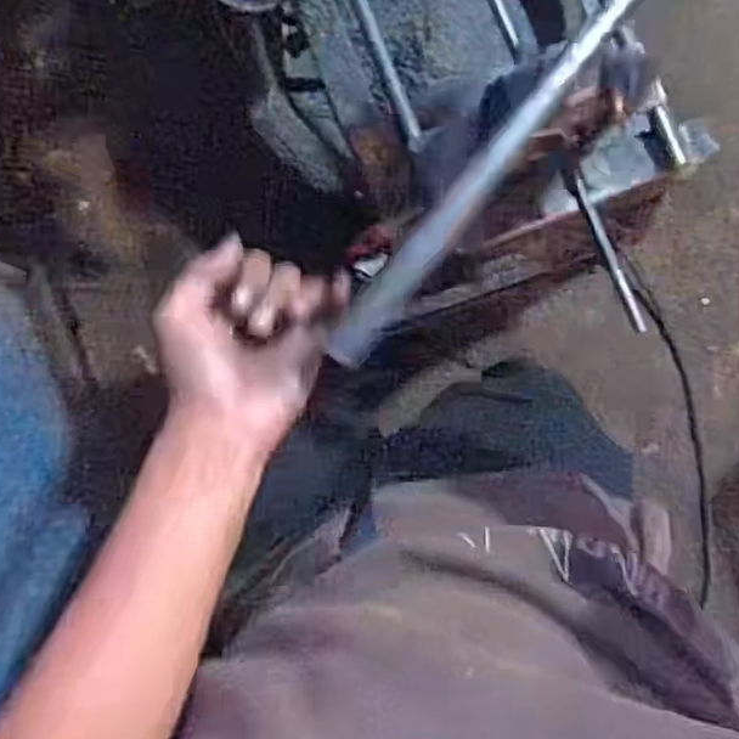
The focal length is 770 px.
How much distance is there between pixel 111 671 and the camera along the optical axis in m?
0.395

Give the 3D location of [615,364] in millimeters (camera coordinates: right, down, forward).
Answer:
(409, -10, 1254)

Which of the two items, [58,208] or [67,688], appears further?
[58,208]

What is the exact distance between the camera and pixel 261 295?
0.462 meters

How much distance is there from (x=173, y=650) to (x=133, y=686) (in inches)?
0.87

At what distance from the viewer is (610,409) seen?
4.148ft

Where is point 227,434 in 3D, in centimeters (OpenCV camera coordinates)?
(-7.5, 3.3, 43.5)

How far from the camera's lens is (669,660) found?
1.271 feet

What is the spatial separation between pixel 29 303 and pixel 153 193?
0.281 m

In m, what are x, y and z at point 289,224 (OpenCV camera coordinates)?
(-0.132, -0.247, 1.293)

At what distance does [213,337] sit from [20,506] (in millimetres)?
744

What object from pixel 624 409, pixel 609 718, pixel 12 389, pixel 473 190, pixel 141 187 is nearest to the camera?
pixel 609 718

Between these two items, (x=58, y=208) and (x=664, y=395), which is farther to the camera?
(x=58, y=208)

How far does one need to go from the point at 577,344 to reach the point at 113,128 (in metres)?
0.913

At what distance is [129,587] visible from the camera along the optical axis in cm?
40.9

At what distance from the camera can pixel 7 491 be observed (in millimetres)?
1054

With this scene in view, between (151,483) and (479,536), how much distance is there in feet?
0.577

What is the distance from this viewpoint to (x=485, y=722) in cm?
31.5

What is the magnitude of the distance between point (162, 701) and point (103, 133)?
1.219 meters

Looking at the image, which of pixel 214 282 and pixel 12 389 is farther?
pixel 12 389

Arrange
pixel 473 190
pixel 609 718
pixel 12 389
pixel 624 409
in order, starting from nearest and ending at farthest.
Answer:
pixel 609 718, pixel 473 190, pixel 12 389, pixel 624 409

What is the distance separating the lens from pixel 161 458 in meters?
0.431

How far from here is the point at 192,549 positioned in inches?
16.56
